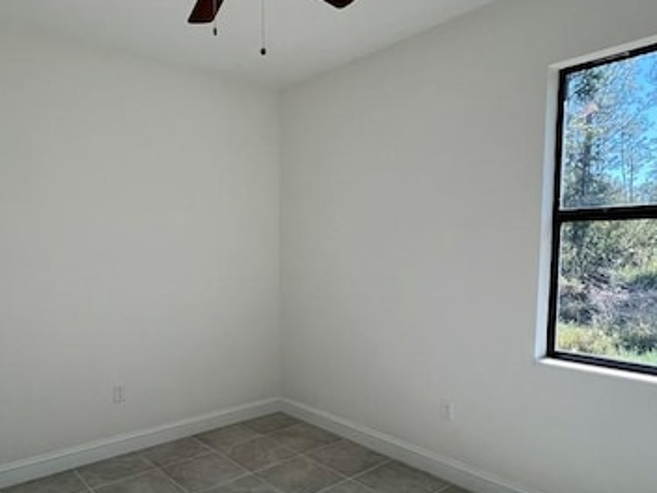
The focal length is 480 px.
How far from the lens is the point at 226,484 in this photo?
2.78 metres

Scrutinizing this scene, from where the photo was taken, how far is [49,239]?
2794 mm

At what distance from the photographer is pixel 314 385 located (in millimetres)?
3847

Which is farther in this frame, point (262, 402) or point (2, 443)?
point (262, 402)

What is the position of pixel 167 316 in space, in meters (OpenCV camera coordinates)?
(-1.20, 0.52, 3.37)

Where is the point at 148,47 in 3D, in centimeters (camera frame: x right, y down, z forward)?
(-120, -129, 314)

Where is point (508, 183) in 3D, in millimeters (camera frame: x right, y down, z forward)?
(933, -315, 2802)

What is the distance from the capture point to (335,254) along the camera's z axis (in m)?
3.71

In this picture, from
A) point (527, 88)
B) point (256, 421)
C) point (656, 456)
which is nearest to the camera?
point (656, 456)

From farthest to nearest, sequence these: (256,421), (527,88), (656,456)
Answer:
(256,421)
(527,88)
(656,456)

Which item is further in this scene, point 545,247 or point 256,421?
point 256,421

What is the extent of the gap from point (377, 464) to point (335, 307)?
1.15 m

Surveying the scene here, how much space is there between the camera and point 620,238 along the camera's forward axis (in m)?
2.58

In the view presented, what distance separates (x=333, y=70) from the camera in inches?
145

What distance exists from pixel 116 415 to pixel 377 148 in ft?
8.41

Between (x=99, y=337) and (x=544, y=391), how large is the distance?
2674mm

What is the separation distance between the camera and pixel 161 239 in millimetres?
3335

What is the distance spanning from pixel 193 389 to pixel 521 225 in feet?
8.19

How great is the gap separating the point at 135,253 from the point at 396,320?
6.06 ft

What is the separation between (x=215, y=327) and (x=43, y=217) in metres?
1.49

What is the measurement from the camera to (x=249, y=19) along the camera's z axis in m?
2.85

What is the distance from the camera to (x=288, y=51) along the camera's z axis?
3334mm

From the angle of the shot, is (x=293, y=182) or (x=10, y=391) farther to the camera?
(x=293, y=182)
